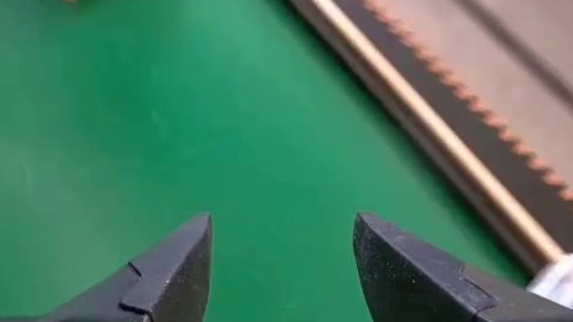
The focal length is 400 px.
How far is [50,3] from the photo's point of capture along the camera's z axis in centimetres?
35.5

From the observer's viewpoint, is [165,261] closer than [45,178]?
Yes

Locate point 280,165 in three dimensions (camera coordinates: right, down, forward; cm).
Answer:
(-0.6, 0.4, 33.4)

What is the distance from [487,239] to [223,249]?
216mm

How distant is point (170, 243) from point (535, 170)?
383 mm

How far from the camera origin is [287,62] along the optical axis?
370mm

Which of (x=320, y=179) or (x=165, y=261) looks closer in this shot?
(x=165, y=261)

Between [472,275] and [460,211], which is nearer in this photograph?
[472,275]

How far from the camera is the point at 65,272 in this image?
0.28 meters

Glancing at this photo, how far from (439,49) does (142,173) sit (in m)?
0.34

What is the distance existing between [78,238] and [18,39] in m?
0.19

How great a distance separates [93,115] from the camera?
32.5 cm

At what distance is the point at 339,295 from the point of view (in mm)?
306

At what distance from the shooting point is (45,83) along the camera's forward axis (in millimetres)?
328

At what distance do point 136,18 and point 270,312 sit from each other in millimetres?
282

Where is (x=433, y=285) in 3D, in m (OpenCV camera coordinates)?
(0.025, 0.021, 0.070)

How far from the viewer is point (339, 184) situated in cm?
33.7

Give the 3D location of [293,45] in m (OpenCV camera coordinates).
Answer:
(0.006, -0.107, 0.377)

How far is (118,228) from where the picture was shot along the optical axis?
29.7 centimetres

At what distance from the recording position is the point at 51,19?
1.149 feet

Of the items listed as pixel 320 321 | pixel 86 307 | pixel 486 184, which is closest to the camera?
pixel 86 307

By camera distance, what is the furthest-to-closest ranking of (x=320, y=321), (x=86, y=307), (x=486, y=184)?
(x=486, y=184) > (x=320, y=321) > (x=86, y=307)

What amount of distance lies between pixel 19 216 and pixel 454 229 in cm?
34.2
